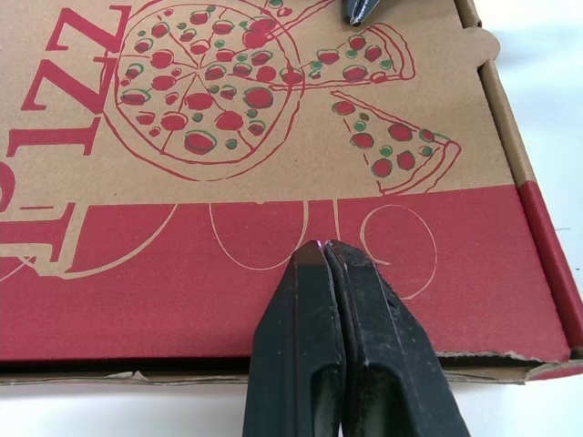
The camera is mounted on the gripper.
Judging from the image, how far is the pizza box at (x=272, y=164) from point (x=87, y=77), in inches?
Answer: 3.4 in
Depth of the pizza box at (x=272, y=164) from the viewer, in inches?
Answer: 4.7 in
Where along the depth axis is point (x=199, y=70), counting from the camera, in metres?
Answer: 0.140 m
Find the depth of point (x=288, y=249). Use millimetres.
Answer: 104 mm
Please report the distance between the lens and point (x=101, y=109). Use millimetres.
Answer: 132 mm
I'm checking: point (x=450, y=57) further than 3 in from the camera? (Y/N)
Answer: Y
